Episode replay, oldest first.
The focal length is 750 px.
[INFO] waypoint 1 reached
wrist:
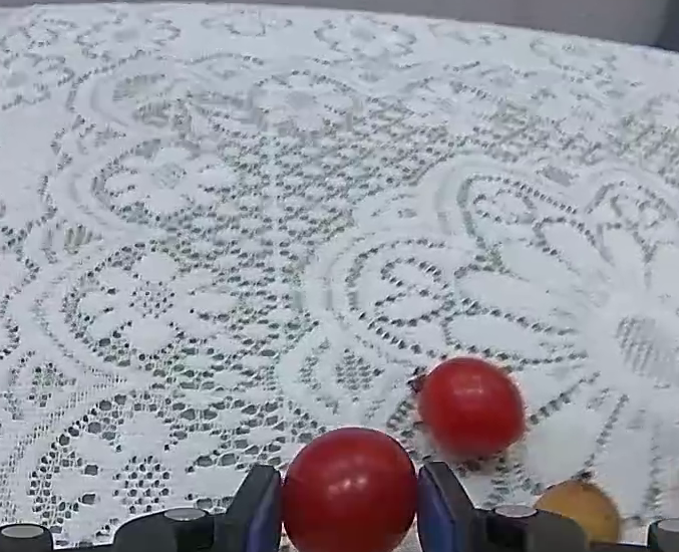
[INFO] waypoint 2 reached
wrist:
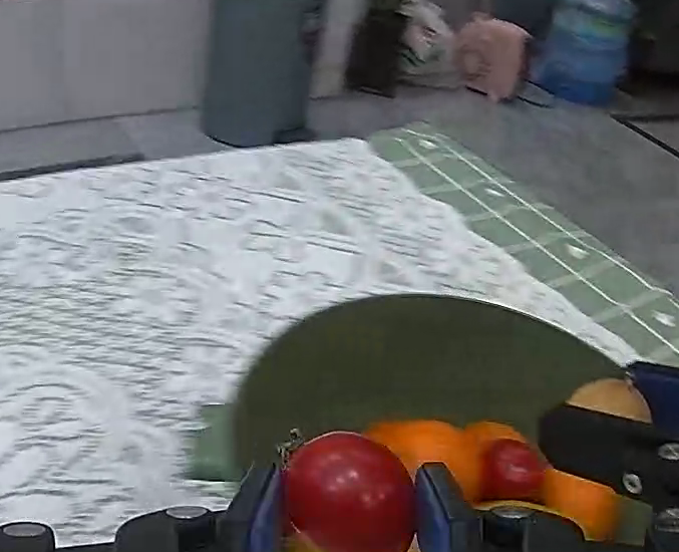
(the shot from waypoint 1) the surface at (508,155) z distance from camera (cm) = 35.2
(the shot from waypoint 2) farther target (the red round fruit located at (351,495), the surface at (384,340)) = surface at (384,340)
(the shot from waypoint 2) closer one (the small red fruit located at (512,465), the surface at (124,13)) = small red fruit located at (512,465)
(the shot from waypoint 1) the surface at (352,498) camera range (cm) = 14.5
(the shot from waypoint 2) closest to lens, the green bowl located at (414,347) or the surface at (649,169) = green bowl located at (414,347)
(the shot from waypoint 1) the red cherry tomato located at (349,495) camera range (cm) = 14.5
